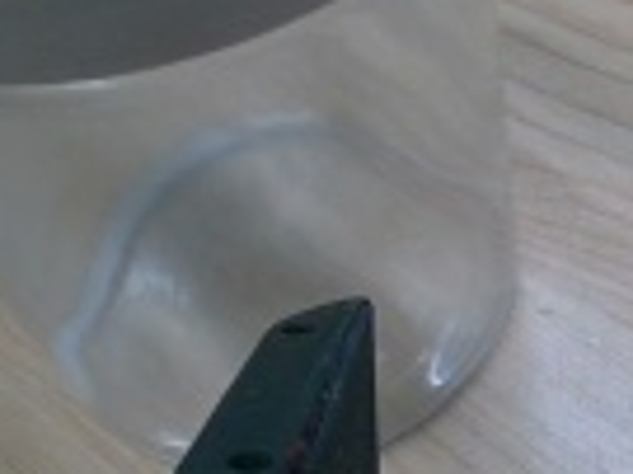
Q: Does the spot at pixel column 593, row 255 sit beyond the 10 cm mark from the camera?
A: Yes
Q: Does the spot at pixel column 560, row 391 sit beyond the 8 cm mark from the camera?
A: Yes
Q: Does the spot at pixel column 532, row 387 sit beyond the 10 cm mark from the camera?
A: Yes
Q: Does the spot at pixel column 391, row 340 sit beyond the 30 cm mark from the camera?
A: No
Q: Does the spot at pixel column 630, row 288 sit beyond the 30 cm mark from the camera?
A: No
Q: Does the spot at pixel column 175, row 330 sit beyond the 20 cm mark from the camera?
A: No
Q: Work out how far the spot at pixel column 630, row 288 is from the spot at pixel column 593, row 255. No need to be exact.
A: Approx. 1 cm
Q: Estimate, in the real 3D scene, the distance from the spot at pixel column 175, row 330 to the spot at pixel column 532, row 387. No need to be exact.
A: Approx. 5 cm
